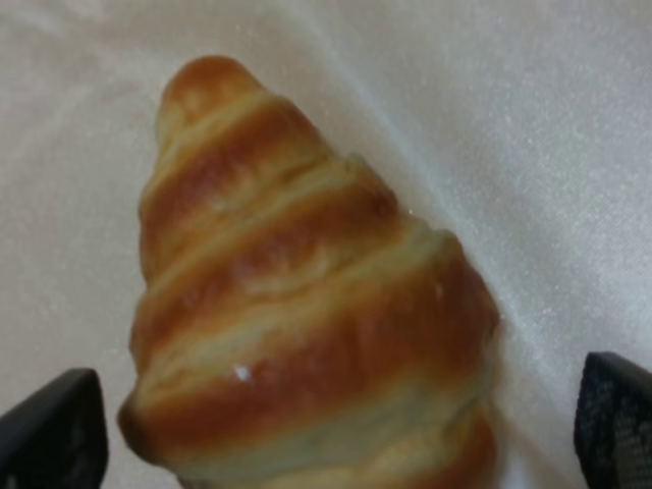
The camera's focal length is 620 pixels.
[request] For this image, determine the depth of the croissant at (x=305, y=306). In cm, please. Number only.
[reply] 11.0
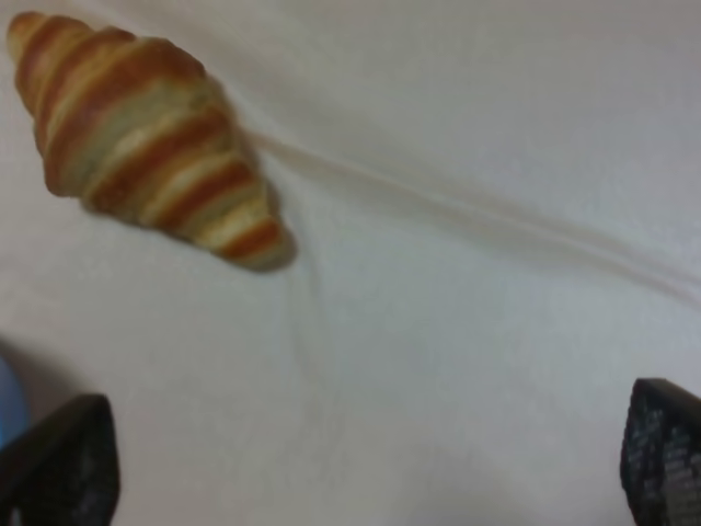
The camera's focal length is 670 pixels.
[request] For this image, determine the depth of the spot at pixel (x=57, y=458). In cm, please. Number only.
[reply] 8.8
